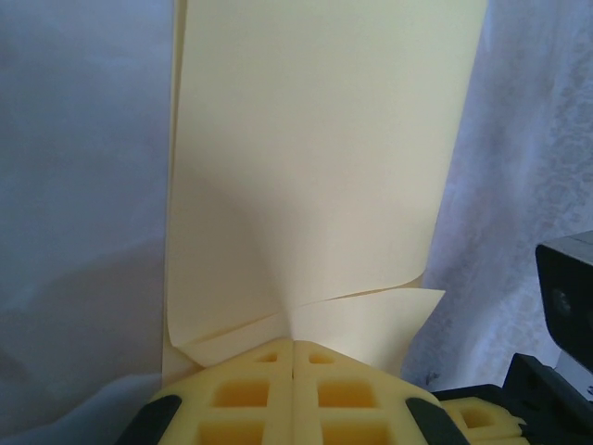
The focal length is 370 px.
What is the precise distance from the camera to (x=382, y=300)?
118 mm

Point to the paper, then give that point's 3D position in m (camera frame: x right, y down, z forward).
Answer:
(315, 140), at (0.006, -0.019, 0.080)

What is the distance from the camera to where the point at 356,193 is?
0.311ft

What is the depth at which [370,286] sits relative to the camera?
0.364 ft

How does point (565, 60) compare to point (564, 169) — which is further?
point (564, 169)

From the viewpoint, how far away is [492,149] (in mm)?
151

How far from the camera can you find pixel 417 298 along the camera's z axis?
137 mm

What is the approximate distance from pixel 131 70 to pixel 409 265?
0.103 m

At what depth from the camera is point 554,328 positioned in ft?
0.443

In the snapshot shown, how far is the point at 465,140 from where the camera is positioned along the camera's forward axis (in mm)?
132

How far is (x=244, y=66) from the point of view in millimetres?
65

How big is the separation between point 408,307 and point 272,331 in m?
0.065

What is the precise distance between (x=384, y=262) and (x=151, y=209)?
0.075 m

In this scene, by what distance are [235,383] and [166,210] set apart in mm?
36

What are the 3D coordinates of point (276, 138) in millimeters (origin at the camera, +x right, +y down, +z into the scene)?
(-3, -17, 73)

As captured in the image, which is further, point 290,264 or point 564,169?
point 564,169

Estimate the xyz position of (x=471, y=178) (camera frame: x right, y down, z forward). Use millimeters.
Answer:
(72, -19, 144)

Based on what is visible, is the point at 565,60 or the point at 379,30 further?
the point at 565,60
